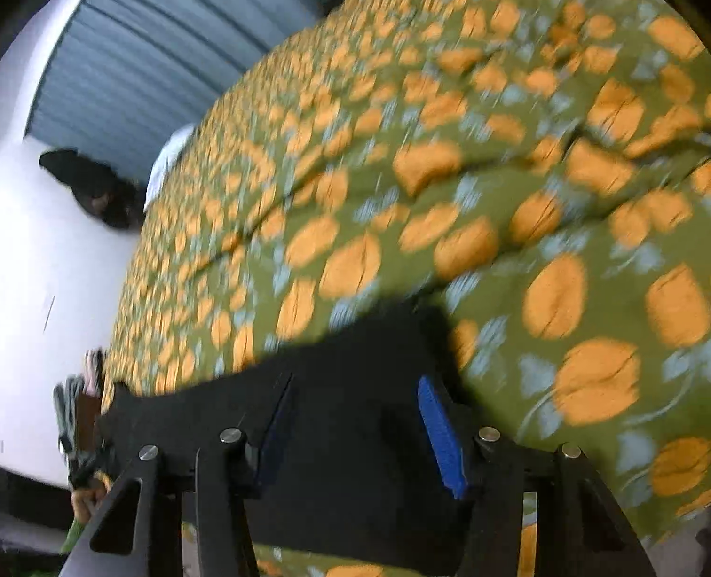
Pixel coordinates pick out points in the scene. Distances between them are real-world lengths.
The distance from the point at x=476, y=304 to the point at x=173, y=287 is 0.493 m.
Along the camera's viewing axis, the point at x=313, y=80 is 0.463 m out.
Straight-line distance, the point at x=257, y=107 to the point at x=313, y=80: 0.291 m.
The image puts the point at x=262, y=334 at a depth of 0.229 m.
